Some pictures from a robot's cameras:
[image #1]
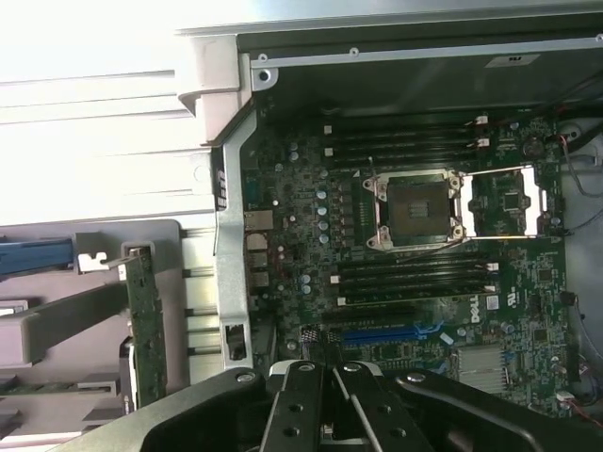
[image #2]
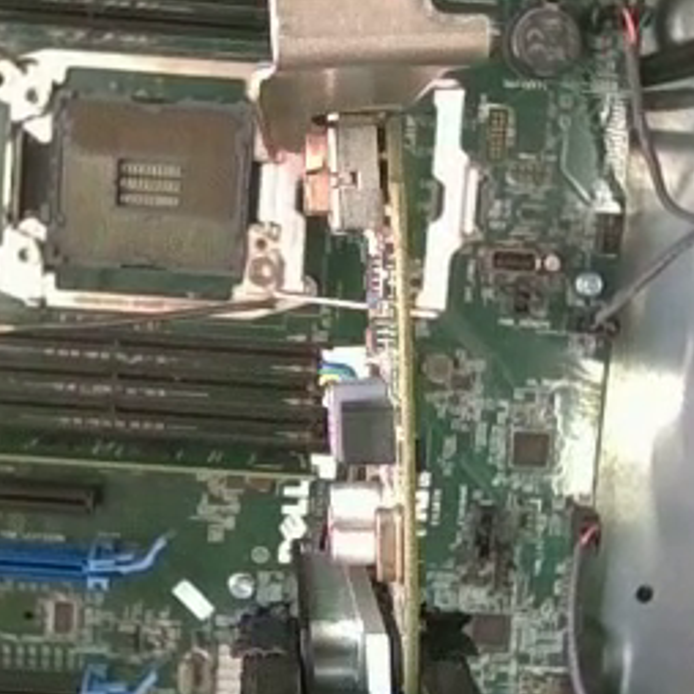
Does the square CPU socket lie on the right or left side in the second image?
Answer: left
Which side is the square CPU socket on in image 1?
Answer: right
